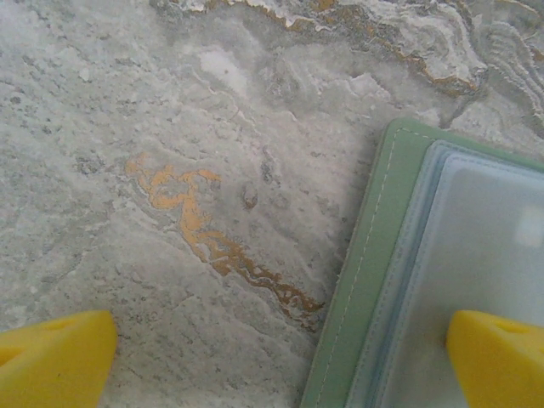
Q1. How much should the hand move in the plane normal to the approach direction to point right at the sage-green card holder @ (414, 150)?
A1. 3.8 centimeters right, 4.5 centimeters up.

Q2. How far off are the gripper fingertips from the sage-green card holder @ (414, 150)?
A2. ~6.3 centimeters.

